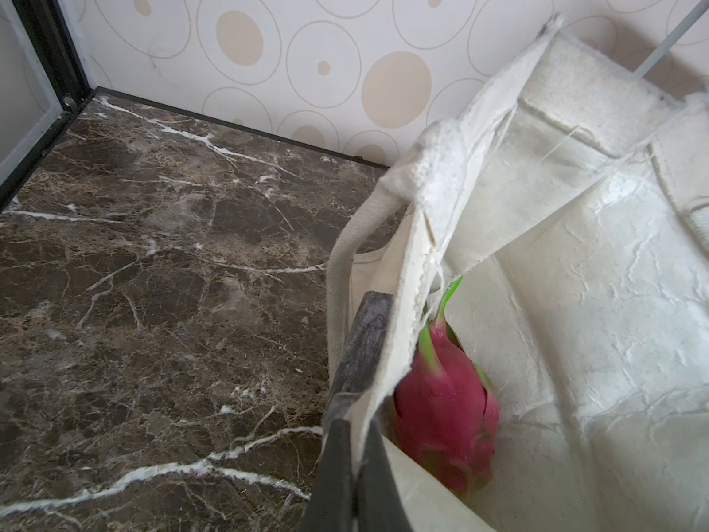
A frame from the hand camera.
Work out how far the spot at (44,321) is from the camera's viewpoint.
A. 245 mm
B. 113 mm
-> A
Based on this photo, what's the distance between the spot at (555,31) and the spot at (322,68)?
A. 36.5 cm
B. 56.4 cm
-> A
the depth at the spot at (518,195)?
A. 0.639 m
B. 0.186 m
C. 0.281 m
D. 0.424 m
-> B
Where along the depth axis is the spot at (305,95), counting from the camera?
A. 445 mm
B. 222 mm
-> A
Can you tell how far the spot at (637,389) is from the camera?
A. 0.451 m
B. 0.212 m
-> B
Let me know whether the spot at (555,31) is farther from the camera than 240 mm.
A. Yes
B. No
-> B
